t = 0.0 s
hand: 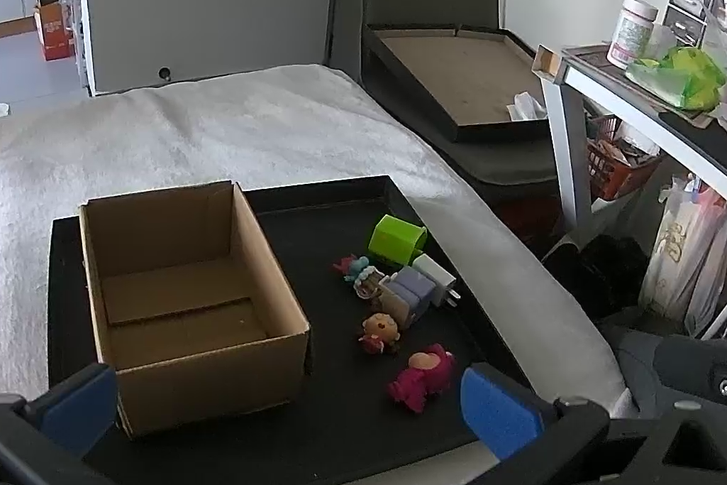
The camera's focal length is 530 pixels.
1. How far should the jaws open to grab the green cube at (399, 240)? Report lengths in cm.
5.5 cm
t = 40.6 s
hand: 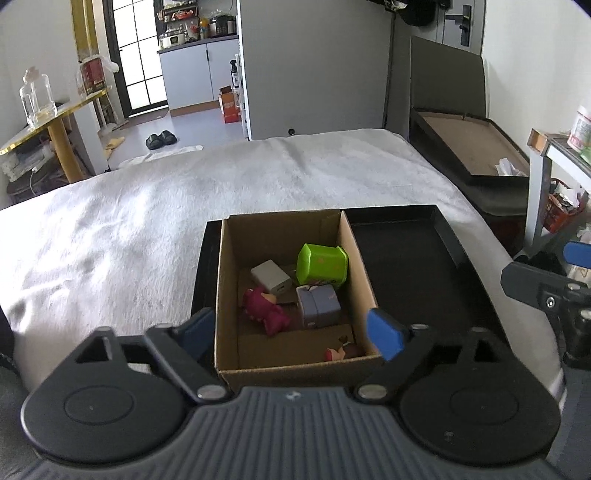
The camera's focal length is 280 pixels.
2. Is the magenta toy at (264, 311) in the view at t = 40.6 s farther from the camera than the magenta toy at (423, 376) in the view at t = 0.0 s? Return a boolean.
False
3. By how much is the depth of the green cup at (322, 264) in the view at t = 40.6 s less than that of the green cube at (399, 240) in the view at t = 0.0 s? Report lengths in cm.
22.4 cm
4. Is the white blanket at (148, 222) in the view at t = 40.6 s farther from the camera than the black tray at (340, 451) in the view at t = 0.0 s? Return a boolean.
True
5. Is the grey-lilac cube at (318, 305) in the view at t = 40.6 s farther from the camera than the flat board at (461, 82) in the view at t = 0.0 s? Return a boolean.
False
